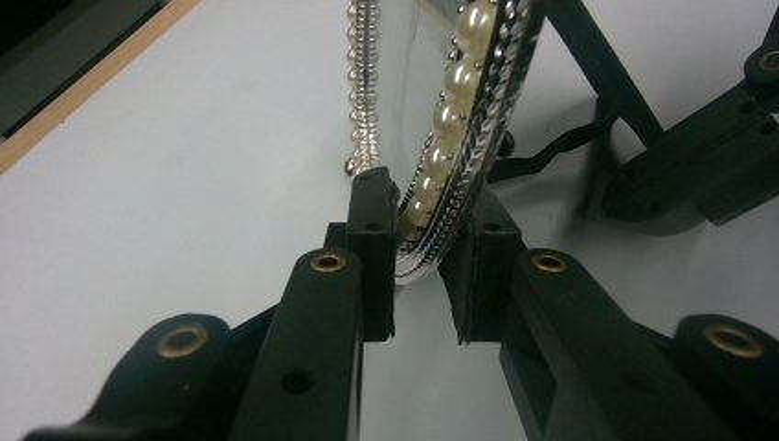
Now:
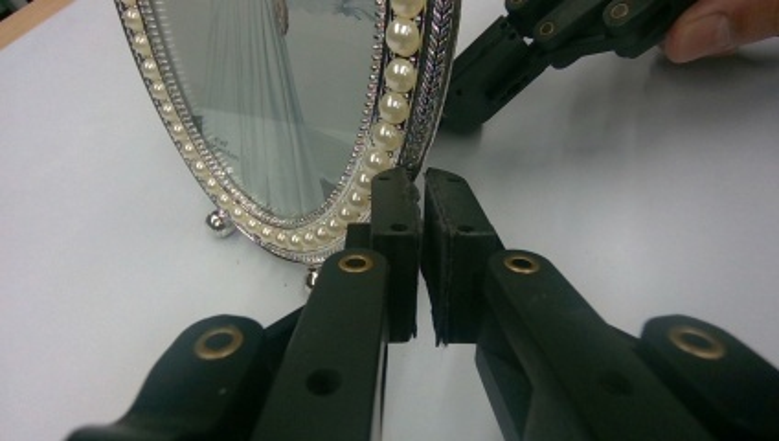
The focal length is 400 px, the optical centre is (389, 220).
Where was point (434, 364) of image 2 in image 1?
hidden
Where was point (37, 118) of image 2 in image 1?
[197, 85]
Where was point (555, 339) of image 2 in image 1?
on the gripper
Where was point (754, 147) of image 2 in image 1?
out of view
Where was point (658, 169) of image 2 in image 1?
out of view
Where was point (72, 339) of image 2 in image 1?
[231, 273]
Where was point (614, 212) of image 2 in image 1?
out of view
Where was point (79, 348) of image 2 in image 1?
[237, 282]
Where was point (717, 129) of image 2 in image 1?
out of view
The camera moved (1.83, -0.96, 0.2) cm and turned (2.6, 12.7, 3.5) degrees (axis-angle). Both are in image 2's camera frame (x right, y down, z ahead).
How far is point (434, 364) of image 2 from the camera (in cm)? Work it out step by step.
Same point in image 1: hidden, so can't triangulate
Depth ≈ 13.6 cm
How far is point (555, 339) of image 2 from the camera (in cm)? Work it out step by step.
Same point in image 1: it moves with the camera, so can't triangulate
Depth ≈ 5.5 cm
